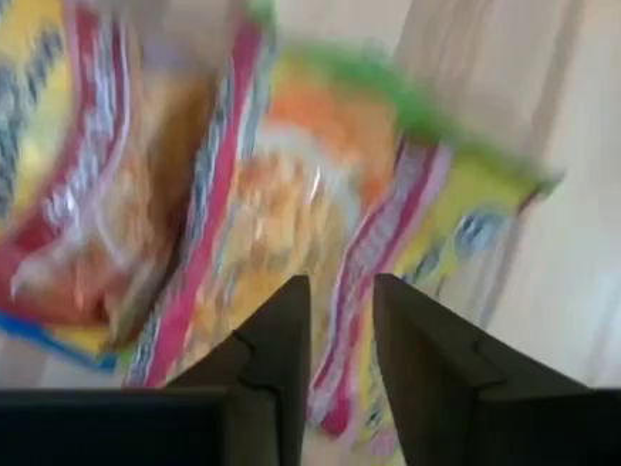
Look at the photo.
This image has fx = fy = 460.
Give the distance from the end effector fingertips to the packet seen at (20, 202). Round it.
4 inches
